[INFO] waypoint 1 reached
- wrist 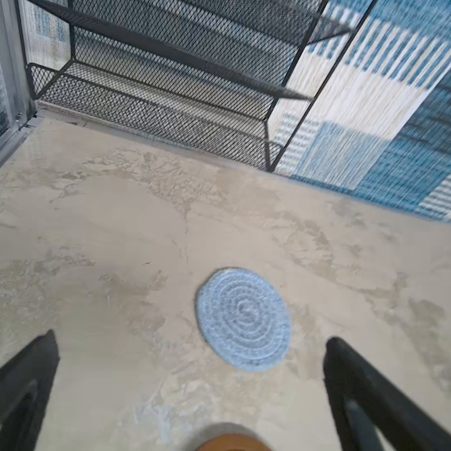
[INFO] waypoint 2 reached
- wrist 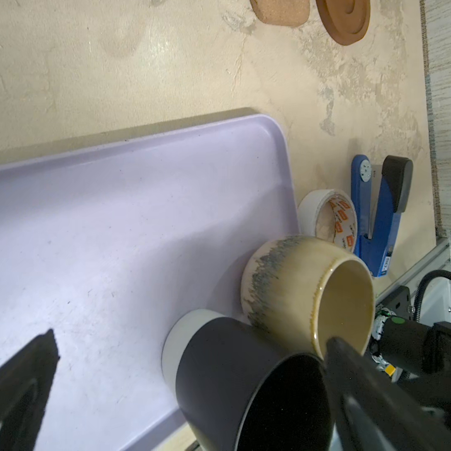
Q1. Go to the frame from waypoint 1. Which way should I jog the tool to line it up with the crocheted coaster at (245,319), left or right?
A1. right

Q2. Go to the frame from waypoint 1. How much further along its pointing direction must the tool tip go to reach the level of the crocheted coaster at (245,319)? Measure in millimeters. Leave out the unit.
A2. 150

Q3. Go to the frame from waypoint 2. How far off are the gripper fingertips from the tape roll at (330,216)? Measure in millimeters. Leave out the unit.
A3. 322

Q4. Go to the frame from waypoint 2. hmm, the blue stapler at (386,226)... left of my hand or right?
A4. right

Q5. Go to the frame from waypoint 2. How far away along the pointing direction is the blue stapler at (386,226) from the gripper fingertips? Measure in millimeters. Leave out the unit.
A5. 230

